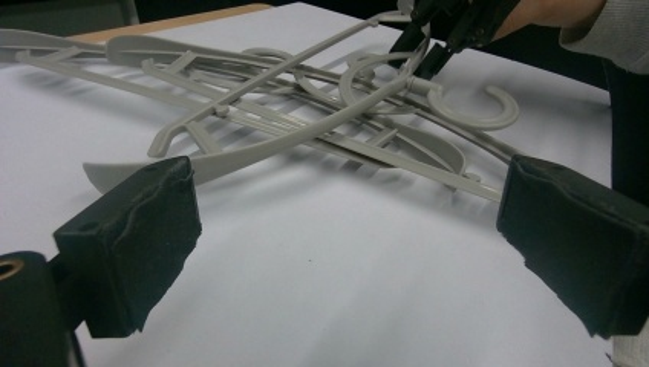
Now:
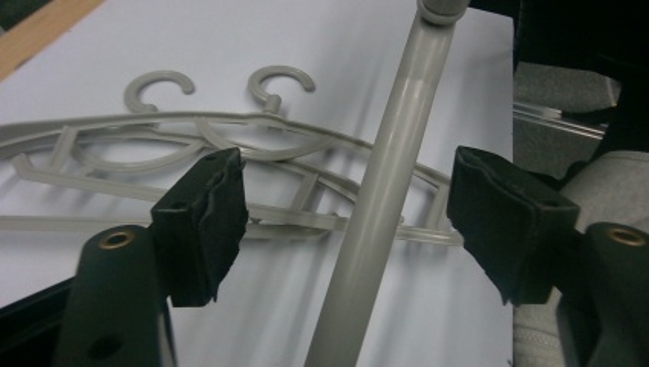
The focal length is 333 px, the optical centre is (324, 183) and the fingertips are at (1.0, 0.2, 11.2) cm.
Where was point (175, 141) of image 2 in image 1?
[269, 83]
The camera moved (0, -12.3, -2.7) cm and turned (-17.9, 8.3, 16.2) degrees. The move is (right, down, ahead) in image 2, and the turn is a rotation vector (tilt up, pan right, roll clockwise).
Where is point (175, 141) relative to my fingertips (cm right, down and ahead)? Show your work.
Match in image 1: (269, 83)
Lens distortion: small
Corrected for the turn = (269, 83) rotated by (17.9, -8.3, -16.2) degrees = (157, -21)
Disparity in y = -21 - 141 = -162 px
Pixels from centre = -21 - 183 = -204 px
Depth = (focal length × move down - pixels from centre × move ahead) / disparity = (333 × (-12.3) - (-204) × (-2.7)) / (-162) = (-4095.9 - 550.8) / (-162) = -4646.7 / (-162) = 28.7 cm
Right of the camera = (x - centre x) × depth / focal length = (175 - 324) × 28.7 / 333 = -12.8 cm
Down from the camera = (y - centre y) × depth / focal length = (141 - 183) × 28.7 / 333 = -3.6 cm
From the fingertips = (right, down, depth) - fingertips = (-12.8, -3.6, 28.7) - (1.0, 0.2, 11.2) = (-13.8, -3.8, 17.5) cm
Between the fingers? no
